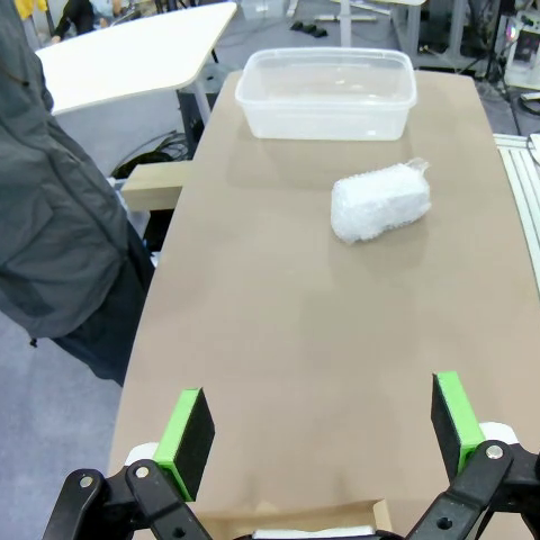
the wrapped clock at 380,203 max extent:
154mm
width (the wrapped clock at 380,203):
91mm
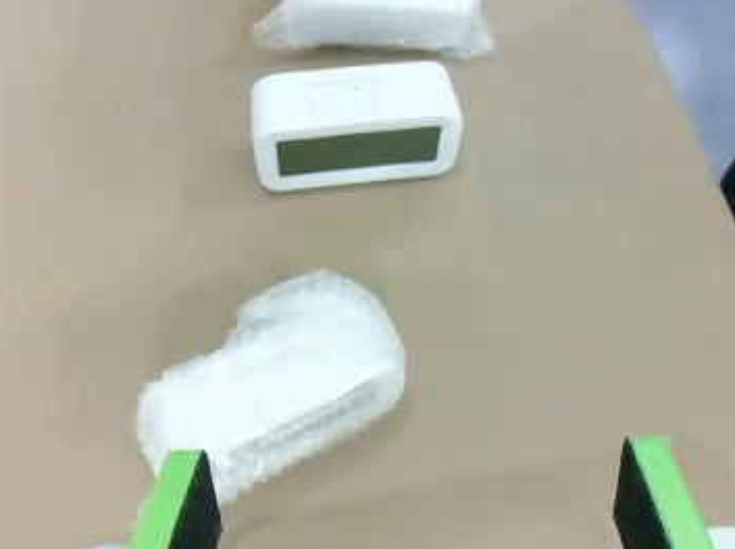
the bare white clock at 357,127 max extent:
132mm
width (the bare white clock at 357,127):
81mm
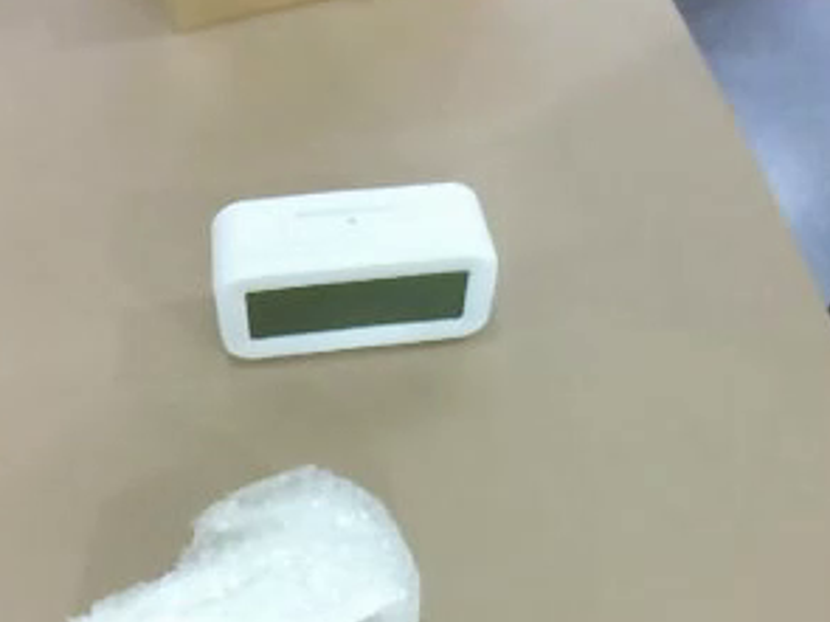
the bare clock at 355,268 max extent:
135mm
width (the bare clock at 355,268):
80mm
